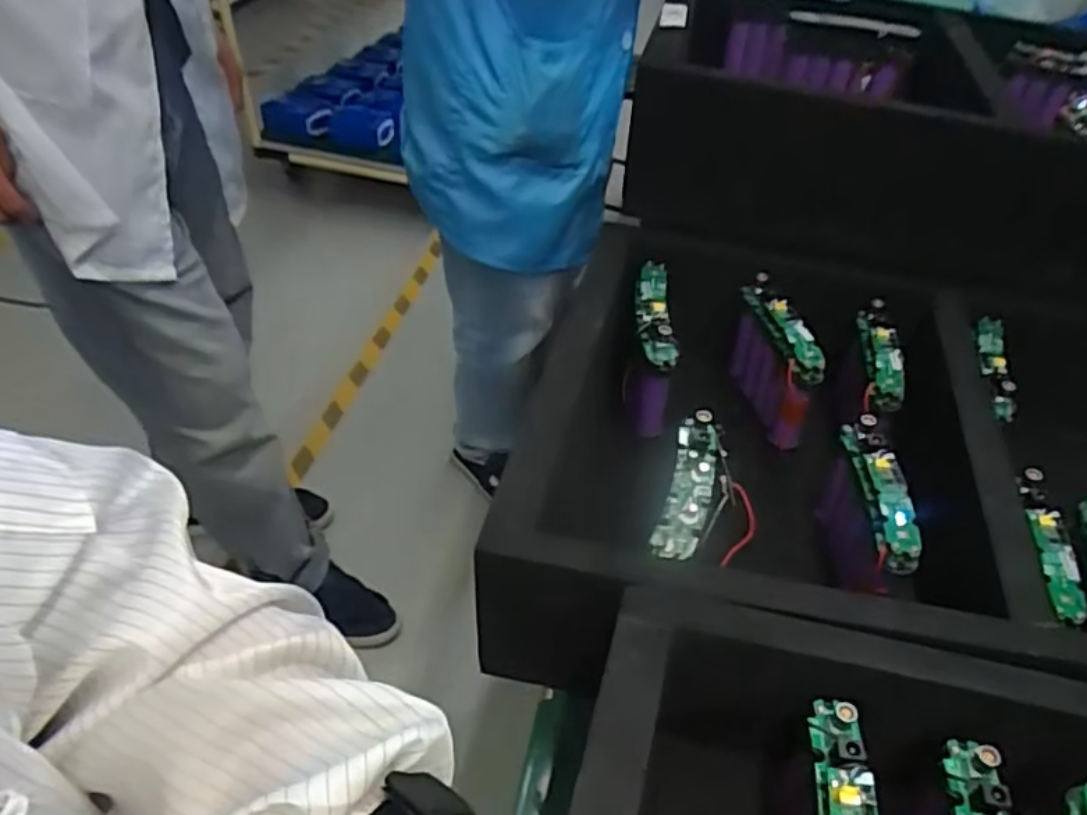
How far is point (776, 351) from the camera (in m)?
0.587
